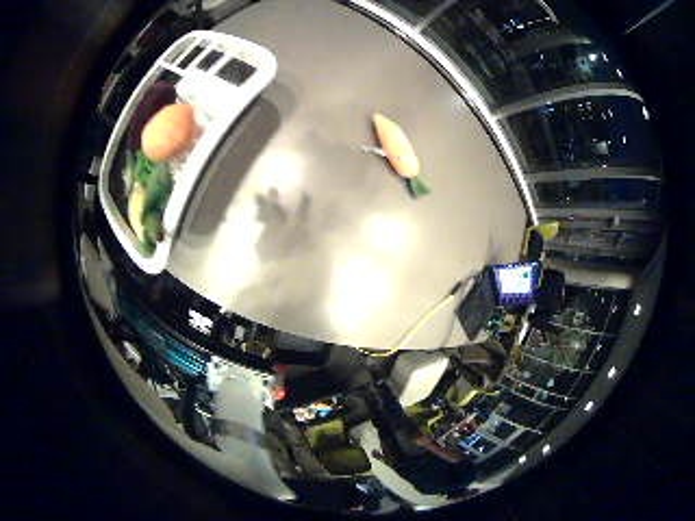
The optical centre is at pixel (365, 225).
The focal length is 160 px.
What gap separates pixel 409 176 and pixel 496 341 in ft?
5.429

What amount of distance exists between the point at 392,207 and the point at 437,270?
25.5 cm

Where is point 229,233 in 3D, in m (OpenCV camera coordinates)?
(-0.259, 0.031, 0.240)

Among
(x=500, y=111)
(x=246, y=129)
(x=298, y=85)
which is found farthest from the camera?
(x=500, y=111)

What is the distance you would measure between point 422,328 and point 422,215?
36.9 cm

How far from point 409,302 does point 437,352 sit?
143.9 cm

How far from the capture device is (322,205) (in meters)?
0.317

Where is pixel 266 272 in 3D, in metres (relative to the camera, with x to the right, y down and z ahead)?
(-0.198, 0.107, 0.270)

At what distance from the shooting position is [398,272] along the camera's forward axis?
39.9 cm

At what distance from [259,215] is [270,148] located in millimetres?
130

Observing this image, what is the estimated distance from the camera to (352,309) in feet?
1.137

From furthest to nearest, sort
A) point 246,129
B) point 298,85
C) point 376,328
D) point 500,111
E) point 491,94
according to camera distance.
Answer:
point 491,94
point 500,111
point 376,328
point 298,85
point 246,129

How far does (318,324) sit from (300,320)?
0.134ft

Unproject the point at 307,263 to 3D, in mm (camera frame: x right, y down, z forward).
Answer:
(-123, 94, 305)

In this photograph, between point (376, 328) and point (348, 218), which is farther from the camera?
point (376, 328)

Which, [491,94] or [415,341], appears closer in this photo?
[415,341]

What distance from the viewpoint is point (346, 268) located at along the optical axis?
34.0cm

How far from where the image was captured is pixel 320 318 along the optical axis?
0.314 meters

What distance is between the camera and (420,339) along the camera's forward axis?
1.473ft

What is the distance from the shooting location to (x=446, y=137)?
1.564ft

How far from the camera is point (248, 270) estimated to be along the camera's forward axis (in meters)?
0.255

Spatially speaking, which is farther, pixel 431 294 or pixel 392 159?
pixel 431 294

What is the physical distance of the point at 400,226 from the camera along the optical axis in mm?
398
